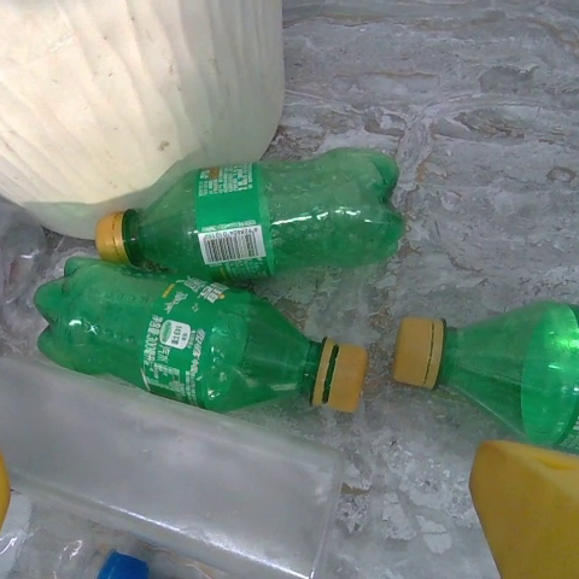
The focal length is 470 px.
Question: Quick check: is the green bottle near (205,344) to the left of the end effector?
1: No 2: Yes
Answer: 2

Question: Ignoring left and right, is the green bottle near (205,344) up or down from the frosted bottle near (229,493) in the picture?
1: down 2: up
Answer: 2

